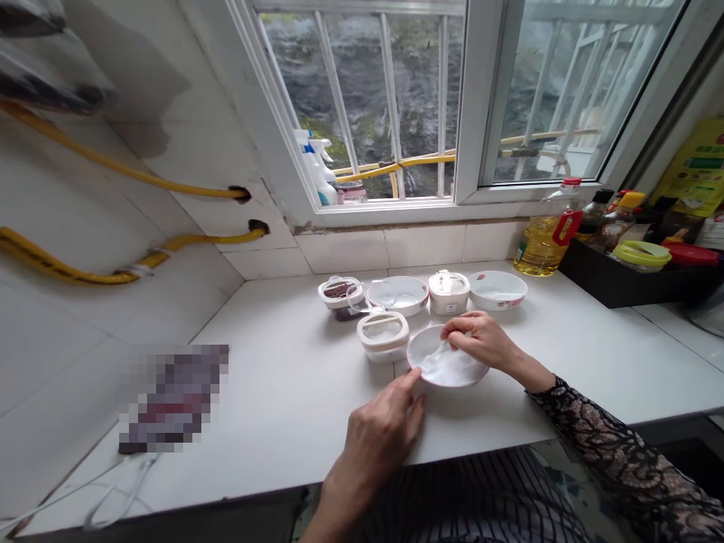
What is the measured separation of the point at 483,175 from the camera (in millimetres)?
493

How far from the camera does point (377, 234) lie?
1.866ft

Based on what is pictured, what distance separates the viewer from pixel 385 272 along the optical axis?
64.7 centimetres

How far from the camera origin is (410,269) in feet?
2.07

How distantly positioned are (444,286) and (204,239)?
49.7cm

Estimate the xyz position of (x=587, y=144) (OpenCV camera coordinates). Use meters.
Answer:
(1.014, -0.790, 0.861)

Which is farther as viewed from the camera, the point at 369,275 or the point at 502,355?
the point at 369,275

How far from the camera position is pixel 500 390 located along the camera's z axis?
30.0 cm

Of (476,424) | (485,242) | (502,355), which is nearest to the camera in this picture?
(502,355)

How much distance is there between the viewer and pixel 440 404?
31.0cm

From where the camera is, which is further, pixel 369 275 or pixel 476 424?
pixel 369 275

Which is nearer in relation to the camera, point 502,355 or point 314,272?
point 502,355

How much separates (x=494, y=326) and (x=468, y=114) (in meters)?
0.49

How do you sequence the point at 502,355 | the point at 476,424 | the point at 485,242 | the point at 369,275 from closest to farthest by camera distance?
the point at 502,355 < the point at 476,424 < the point at 485,242 < the point at 369,275

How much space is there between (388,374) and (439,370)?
3.35 inches

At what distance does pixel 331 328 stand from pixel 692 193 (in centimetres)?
84.5

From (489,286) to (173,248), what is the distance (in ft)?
1.95

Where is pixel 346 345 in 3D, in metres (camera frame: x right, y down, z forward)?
(-0.024, 0.173, 0.439)

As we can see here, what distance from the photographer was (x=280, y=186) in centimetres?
54.1

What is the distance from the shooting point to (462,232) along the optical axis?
540 mm

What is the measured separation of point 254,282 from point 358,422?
1.771ft

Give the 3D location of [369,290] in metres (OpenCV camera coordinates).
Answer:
(0.017, 0.051, 0.492)

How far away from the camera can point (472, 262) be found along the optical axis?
0.60 meters
